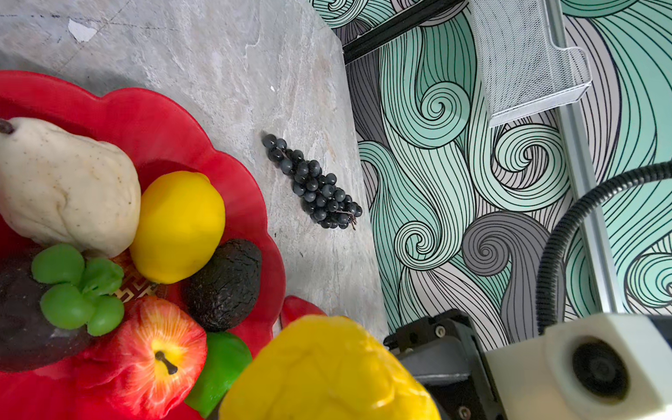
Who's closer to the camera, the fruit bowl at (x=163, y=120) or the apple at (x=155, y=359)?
the apple
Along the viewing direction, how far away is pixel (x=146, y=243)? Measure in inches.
~7.7 inches
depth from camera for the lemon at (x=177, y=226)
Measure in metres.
~0.203 metres
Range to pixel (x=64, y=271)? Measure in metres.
~0.138 metres
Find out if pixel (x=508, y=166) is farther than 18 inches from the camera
yes
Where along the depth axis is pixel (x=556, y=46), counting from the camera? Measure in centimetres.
~57.7 centimetres
